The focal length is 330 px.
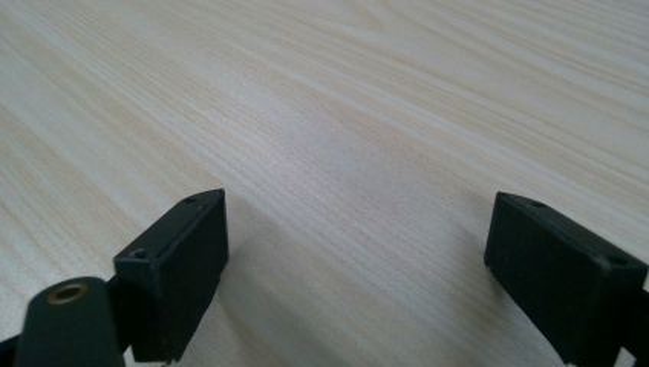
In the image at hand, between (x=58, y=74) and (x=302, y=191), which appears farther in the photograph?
(x=58, y=74)

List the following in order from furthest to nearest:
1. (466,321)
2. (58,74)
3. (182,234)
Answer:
(58,74) → (466,321) → (182,234)

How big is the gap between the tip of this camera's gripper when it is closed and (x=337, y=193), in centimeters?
0.6

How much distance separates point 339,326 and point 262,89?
95mm

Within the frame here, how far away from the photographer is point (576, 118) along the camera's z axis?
131 millimetres

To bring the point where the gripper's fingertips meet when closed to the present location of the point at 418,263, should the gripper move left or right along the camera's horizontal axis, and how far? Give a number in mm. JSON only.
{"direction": "right", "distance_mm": 21}

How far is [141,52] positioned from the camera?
0.489 feet

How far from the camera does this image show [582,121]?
0.428 ft

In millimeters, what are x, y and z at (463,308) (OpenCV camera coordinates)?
(41, 37, 97)

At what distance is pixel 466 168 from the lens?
120mm

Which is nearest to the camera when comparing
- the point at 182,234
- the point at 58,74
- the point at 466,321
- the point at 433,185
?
the point at 182,234

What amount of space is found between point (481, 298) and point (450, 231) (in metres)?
0.02

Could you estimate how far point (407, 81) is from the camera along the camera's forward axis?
0.14m

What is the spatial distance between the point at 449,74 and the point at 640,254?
0.09m

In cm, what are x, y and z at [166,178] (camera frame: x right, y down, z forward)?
(-5.6, -0.2, 11.8)

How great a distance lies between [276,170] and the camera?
119 mm

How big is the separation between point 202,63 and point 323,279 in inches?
4.21

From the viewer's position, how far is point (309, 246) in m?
0.11

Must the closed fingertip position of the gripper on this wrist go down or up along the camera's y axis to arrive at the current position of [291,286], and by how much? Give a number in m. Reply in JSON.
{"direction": "down", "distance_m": 0.025}

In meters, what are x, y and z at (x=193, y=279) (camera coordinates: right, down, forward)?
(-0.027, 0.020, 0.069)

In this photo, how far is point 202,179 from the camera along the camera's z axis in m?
0.12

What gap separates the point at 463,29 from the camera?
0.16 metres

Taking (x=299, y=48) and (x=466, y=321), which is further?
(x=299, y=48)

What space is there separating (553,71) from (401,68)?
2.61 inches

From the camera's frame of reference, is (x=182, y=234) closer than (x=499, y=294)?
Yes

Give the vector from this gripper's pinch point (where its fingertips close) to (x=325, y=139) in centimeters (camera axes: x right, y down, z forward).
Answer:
(-0.8, -2.3, 1.3)
